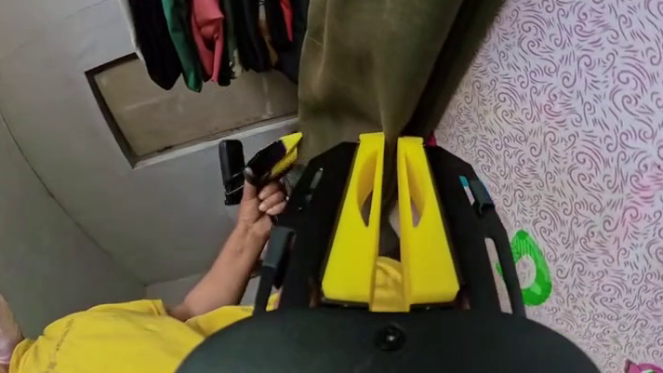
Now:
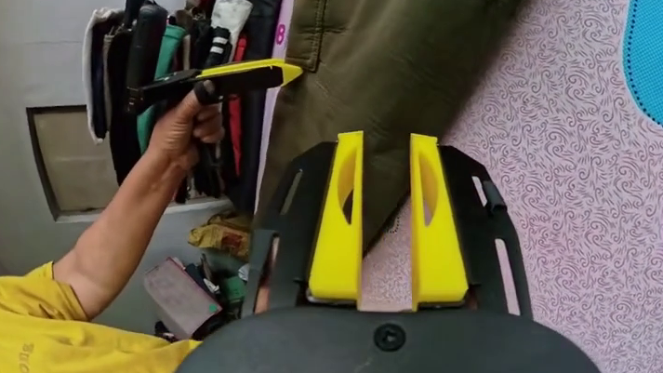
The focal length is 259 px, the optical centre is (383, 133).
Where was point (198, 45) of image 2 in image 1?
out of view
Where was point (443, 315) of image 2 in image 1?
on the gripper
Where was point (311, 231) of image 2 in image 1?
on the gripper
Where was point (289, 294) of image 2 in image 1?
on the gripper
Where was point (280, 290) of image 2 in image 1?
on the gripper
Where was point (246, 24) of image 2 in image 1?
out of view
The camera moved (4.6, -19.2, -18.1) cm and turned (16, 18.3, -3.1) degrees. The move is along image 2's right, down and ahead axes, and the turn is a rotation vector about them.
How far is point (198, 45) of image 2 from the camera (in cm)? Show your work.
In image 1: out of view, so can't triangulate
Depth by eye: about 50.7 cm
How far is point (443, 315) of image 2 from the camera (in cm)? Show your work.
In image 1: it moves with the camera, so can't triangulate
Depth by eye: about 4.8 cm
